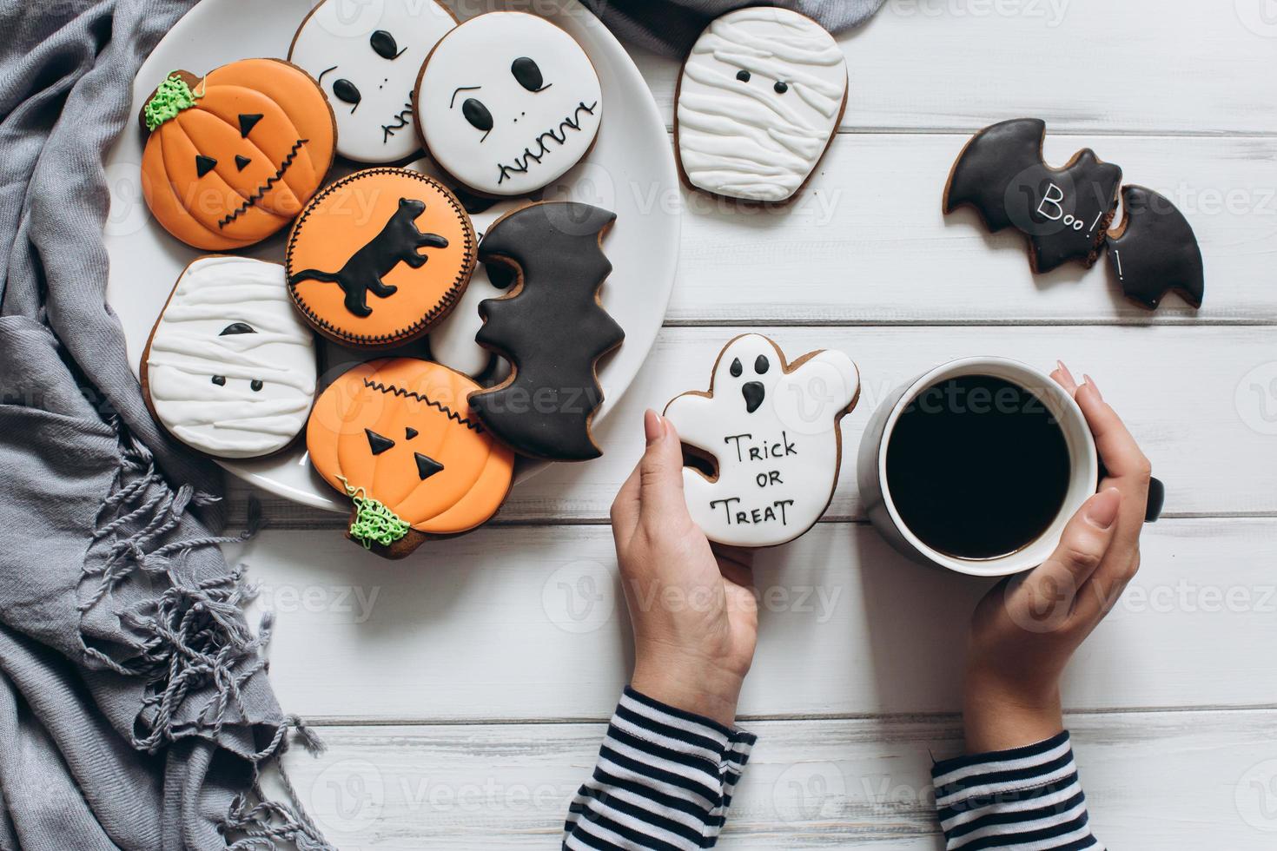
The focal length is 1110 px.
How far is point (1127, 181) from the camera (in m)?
0.527
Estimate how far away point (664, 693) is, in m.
0.466
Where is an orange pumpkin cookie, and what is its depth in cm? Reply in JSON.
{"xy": [406, 454], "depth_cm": 46.4}
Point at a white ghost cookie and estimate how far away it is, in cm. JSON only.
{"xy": [765, 442], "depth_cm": 46.1}
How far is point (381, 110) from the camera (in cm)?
47.8
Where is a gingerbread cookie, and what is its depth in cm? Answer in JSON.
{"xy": [546, 329], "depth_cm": 46.2}
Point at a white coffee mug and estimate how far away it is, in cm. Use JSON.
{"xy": [959, 370], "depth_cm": 43.6}
